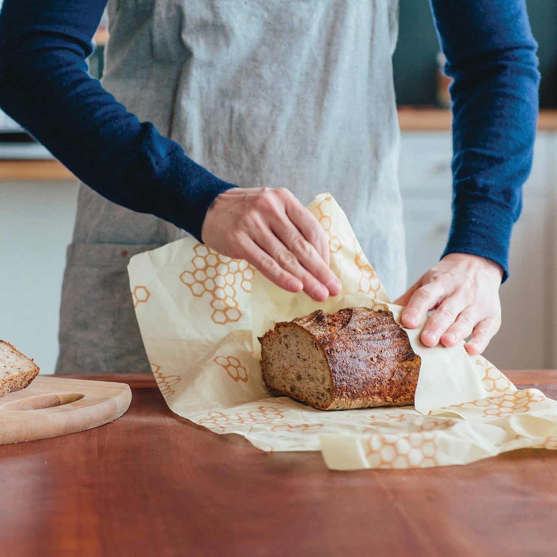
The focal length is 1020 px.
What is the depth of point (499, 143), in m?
1.333
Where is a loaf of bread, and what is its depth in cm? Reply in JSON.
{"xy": [341, 360], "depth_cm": 114.2}
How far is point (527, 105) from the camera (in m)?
1.364
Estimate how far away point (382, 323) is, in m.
1.186
